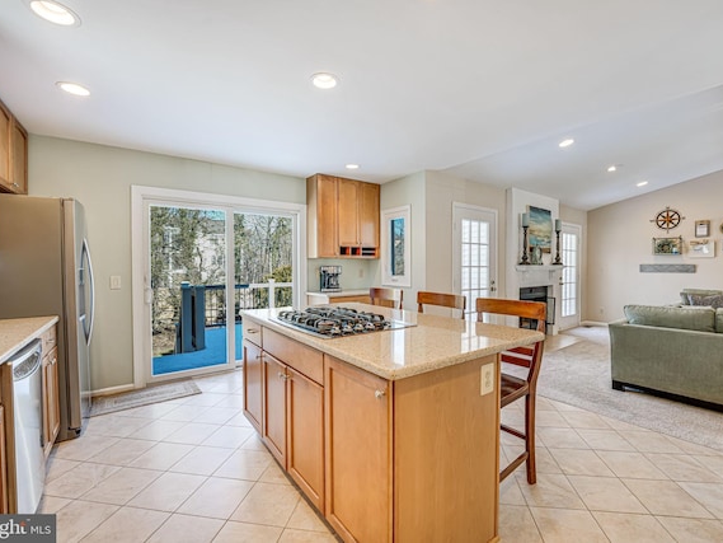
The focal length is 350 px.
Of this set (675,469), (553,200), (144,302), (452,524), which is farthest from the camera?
(553,200)

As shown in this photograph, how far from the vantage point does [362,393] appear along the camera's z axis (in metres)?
1.31

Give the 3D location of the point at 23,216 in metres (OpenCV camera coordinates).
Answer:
(-2.19, -0.35, 2.37)

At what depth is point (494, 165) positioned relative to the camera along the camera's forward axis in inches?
169

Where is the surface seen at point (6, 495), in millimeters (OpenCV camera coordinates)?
(-1454, 919, 1502)

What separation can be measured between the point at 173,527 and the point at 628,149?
222 inches

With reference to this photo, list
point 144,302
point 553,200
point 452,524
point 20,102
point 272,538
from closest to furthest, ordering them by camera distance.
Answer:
point 452,524 → point 272,538 → point 20,102 → point 144,302 → point 553,200

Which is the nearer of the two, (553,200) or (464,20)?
(464,20)

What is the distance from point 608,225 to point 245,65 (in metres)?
7.63

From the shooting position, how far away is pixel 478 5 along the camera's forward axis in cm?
157

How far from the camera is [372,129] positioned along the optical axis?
2965mm

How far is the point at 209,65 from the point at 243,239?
7.69 feet

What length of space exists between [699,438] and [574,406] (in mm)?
802

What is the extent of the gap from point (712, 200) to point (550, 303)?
3285 mm

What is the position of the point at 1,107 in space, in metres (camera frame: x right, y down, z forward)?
(-2.44, -1.12, 2.49)

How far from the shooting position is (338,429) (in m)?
1.46

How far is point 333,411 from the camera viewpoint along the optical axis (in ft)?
4.88

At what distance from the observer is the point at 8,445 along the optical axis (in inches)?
60.8

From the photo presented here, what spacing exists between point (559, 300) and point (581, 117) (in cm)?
458

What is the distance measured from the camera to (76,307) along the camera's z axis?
2.50 metres

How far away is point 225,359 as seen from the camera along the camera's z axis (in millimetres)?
4124

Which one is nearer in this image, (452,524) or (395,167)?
(452,524)

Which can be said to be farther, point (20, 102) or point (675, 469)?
point (20, 102)
